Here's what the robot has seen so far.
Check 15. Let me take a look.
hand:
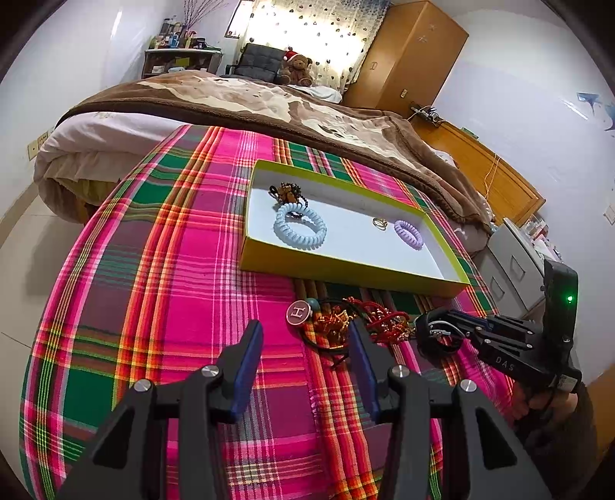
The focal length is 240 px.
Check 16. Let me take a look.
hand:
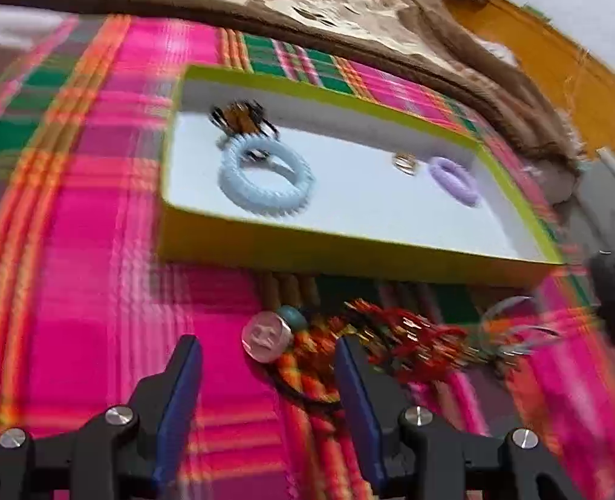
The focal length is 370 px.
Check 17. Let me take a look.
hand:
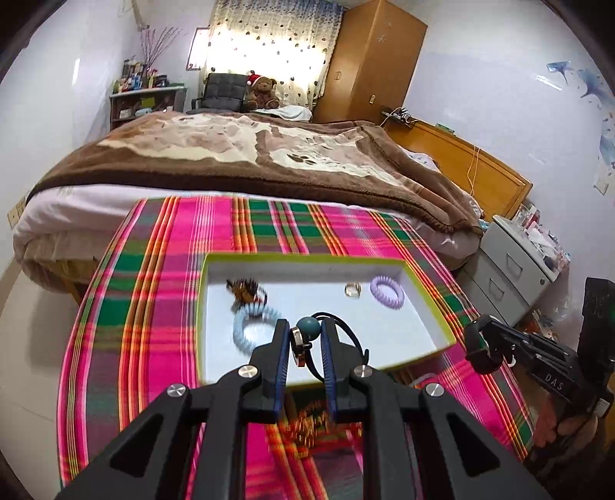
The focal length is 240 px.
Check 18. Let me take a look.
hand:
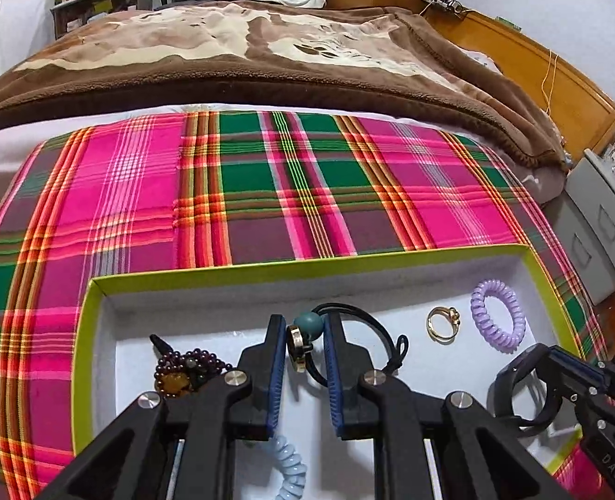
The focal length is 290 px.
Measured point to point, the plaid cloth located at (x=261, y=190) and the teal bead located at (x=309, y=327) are 108 mm apart.
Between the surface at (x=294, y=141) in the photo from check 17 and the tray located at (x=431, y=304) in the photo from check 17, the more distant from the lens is the surface at (x=294, y=141) in the photo from check 17.
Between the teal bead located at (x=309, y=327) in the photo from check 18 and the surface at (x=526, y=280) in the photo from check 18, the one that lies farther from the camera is the surface at (x=526, y=280) in the photo from check 18.
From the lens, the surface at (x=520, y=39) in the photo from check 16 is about 1347 mm away.
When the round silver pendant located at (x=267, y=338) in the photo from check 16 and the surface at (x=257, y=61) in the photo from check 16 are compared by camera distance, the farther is the surface at (x=257, y=61) in the photo from check 16.
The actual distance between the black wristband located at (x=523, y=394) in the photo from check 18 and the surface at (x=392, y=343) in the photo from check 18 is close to 116 mm.
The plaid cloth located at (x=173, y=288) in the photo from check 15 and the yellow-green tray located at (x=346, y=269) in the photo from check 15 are 139 mm apart.
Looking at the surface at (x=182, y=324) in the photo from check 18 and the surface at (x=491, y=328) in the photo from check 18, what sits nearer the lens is the surface at (x=182, y=324) in the photo from check 18.
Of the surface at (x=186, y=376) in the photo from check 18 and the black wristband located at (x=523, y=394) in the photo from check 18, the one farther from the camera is the black wristband located at (x=523, y=394) in the photo from check 18.
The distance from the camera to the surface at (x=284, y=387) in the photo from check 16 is 142 mm.
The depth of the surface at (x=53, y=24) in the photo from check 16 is 353 mm.
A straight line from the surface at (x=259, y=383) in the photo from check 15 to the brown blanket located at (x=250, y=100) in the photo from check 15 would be 1059 mm long.
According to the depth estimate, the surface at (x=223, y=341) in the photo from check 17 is 210 mm from the camera.
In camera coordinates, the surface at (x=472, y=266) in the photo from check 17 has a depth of 895 mm.
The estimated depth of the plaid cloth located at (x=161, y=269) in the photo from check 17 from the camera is 254 mm.
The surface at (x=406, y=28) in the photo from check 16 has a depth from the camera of 1326 mm.
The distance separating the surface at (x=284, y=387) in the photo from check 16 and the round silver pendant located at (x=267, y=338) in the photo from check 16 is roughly 22 mm.
